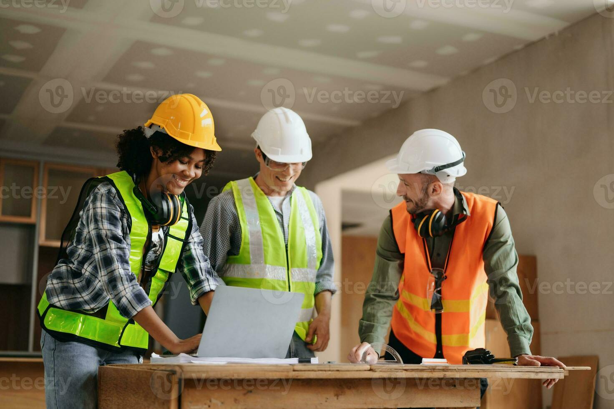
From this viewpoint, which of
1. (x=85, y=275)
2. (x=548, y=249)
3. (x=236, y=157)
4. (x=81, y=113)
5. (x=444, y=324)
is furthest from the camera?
(x=236, y=157)

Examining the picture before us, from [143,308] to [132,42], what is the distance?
3.33 m

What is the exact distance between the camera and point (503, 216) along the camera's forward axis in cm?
248

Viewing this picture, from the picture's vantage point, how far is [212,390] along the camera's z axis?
1.42 m

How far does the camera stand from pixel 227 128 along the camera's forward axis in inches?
257

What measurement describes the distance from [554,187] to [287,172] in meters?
2.48

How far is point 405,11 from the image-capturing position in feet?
13.7

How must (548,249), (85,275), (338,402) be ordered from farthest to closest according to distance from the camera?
(548,249), (85,275), (338,402)

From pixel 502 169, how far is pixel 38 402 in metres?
3.61

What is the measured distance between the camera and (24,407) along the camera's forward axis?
372 cm

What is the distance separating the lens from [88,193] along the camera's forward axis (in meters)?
1.97

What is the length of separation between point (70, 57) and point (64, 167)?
2.47 metres

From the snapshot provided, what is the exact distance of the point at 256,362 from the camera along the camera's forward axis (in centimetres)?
158

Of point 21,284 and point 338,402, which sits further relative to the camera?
point 21,284

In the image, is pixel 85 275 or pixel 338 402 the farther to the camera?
pixel 85 275

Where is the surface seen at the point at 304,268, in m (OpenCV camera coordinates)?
(-0.01, 0.28, 2.77)

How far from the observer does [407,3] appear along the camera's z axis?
13.3ft

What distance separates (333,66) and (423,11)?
108 cm

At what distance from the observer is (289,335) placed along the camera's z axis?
1809 mm

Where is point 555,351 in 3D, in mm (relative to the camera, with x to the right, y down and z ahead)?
(1718, 1012, 4320)

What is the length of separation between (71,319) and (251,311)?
0.56 m

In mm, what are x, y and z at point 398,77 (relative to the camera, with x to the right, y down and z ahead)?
(782, -1081, 5324)

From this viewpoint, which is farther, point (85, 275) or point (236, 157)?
point (236, 157)
